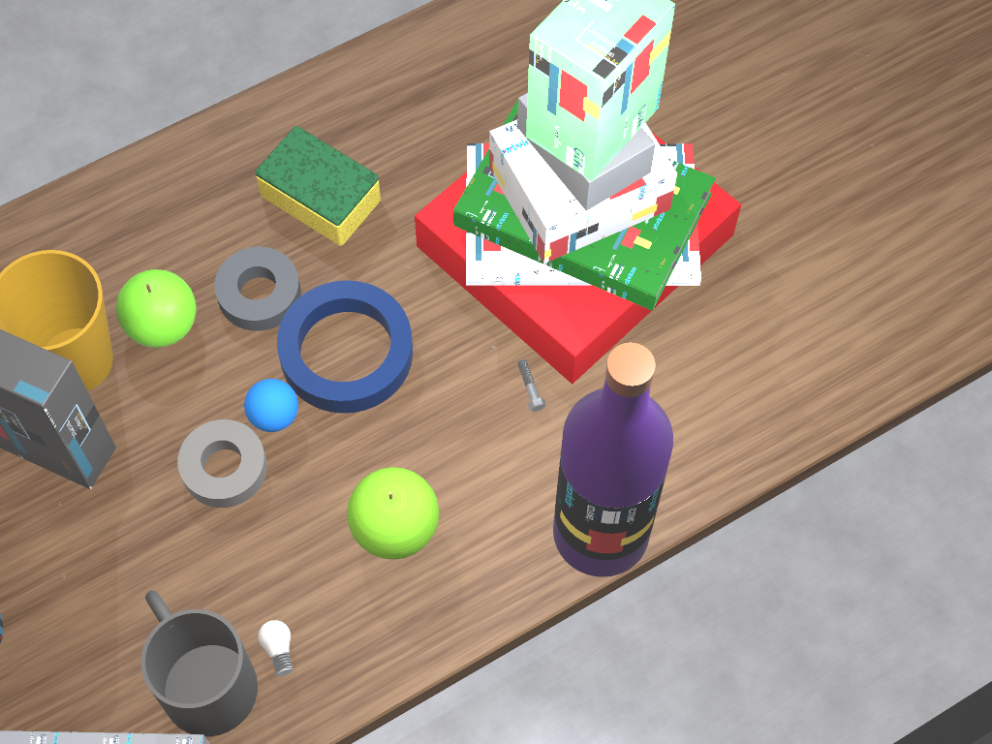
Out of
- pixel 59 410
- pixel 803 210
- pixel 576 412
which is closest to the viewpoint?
pixel 576 412

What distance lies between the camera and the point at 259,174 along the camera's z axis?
140.6cm

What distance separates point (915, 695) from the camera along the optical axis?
1982 mm

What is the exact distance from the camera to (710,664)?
1.997 metres

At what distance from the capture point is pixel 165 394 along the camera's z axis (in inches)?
53.58

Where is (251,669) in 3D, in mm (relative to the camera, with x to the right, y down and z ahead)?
(-179, 219, 1225)

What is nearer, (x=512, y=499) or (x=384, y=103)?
(x=512, y=499)

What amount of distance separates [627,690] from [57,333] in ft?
2.937

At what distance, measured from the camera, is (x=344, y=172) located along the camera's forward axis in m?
1.406

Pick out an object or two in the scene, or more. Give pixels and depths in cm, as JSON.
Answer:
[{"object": "sponge", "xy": [318, 185], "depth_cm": 140.1}, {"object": "ball", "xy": [271, 405], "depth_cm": 131.3}]

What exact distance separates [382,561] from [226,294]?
262 mm

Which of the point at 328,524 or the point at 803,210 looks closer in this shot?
the point at 328,524

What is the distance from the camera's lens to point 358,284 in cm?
137.9

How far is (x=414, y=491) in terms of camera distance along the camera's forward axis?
1.260 m

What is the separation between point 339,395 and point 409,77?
0.329 m

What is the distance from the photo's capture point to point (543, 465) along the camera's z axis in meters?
1.336

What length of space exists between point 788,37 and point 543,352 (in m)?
0.397

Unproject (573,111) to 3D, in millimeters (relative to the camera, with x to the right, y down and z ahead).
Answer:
(55, -183, 1176)
